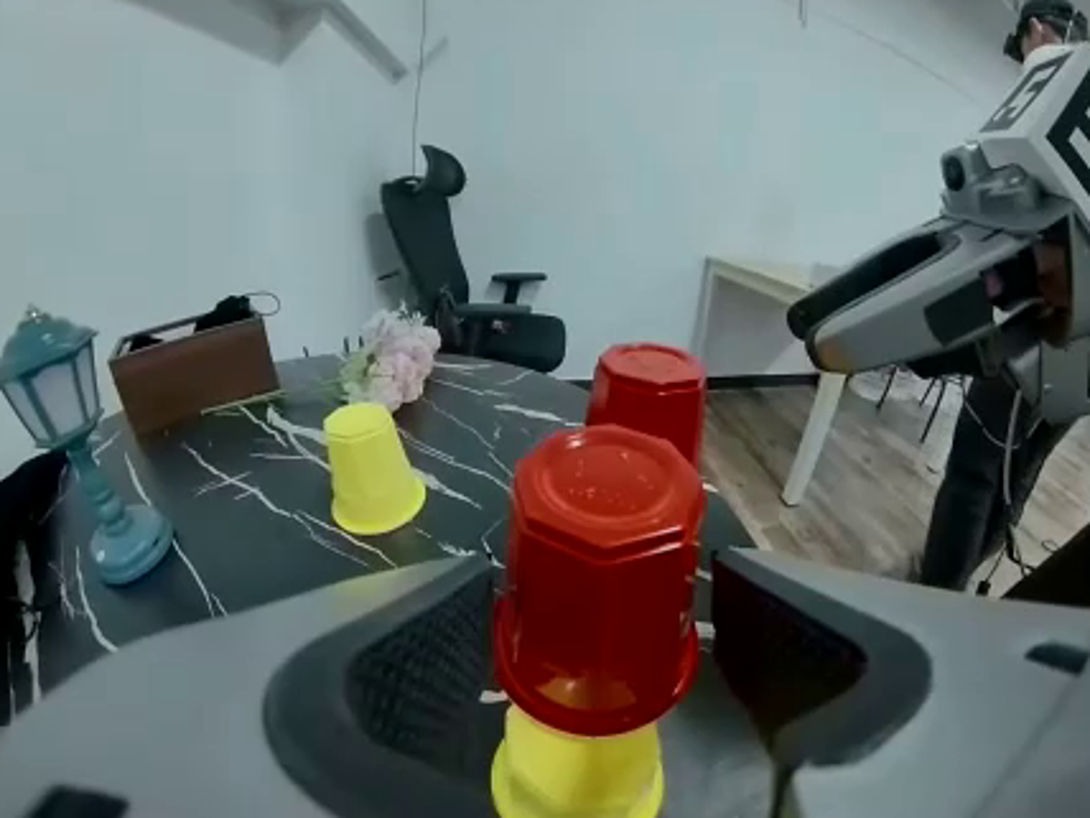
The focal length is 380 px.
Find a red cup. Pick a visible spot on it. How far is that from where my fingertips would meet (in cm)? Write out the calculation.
Where the fingertips would meet: at (629, 545), depth ≈ 11.0 cm
Red cup: at (650, 388), depth ≈ 14.9 cm
Forward = object depth − fingertip depth = 14.9 − 11.0 = 3.9 cm
Right of the fingertips ≈ 1.0 cm
Down from the fingertips ≈ -4.6 cm
Total distance = √(forward² + right² + down²) = √(3.9² + 1.0² + (-4.6)²) = 6.1 cm
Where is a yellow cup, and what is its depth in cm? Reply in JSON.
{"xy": [378, 487], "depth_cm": 24.2}
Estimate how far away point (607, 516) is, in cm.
8.0
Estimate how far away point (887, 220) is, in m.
1.932
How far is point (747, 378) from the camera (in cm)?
216.5
